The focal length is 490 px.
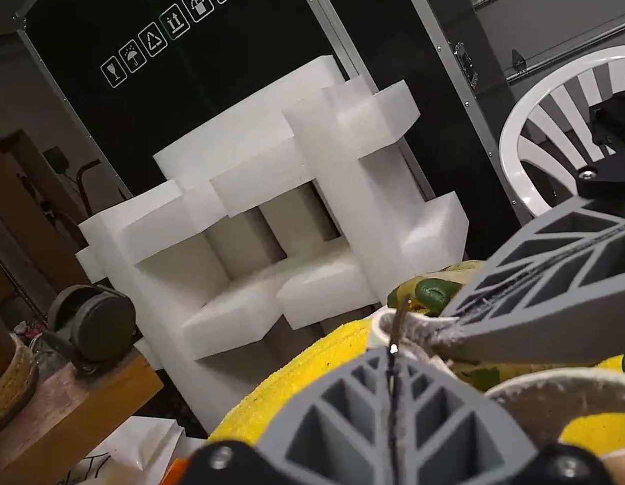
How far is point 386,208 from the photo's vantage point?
859mm

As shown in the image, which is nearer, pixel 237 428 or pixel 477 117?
pixel 237 428

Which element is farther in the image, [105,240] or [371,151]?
[105,240]

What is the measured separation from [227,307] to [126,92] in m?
0.69

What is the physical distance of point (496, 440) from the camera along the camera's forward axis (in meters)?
0.08

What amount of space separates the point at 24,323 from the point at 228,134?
1543mm

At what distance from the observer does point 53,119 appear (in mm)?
3017

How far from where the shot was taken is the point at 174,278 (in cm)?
120.0

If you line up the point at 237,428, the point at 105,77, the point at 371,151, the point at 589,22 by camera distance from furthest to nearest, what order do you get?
the point at 589,22, the point at 105,77, the point at 371,151, the point at 237,428

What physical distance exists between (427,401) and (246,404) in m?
0.32

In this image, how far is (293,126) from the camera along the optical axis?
0.83 metres

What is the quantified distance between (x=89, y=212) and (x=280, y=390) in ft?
9.51

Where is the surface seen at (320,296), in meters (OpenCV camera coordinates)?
(0.013, 0.108, 0.983)

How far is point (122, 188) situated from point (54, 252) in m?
1.43

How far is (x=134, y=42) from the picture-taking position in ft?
4.20

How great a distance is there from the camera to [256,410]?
355mm

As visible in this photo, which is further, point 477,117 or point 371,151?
point 477,117

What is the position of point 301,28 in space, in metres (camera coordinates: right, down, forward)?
(-0.033, -0.483, 1.084)

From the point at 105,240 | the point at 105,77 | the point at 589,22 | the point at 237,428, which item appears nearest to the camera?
the point at 237,428

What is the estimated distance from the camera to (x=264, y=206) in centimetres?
122.1

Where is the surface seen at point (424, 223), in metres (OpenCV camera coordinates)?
(0.214, -0.037, 0.933)

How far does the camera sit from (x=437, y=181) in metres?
1.12

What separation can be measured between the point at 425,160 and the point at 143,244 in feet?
2.18
